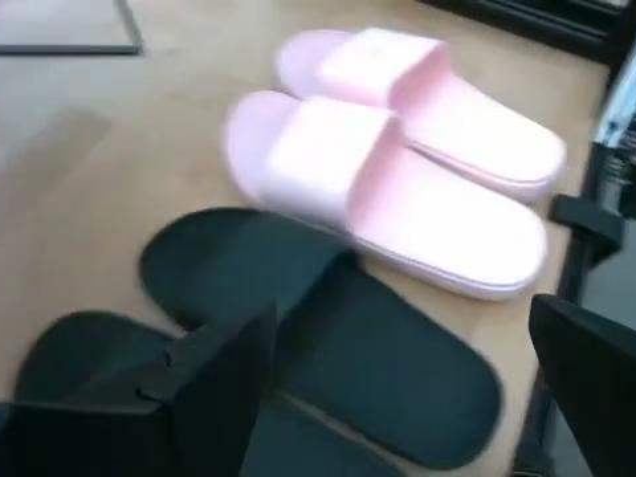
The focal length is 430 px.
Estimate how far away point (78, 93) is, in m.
0.369
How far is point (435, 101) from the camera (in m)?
0.348
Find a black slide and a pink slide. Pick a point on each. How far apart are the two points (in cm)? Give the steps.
Black slide: pixel (370, 362), depth ≈ 25.6 cm
Pink slide: pixel (382, 68), depth ≈ 32.3 cm
Gap across the image ≈ 20.4 cm
Depth gap = 32.3 - 25.6 = 6.7 cm
Straight-line distance = √(gap across the image² + depth gap²) = √(20.4² + 6.7²) = 21.5 cm
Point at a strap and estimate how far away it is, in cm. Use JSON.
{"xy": [266, 269], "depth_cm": 24.0}
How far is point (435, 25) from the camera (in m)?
0.448
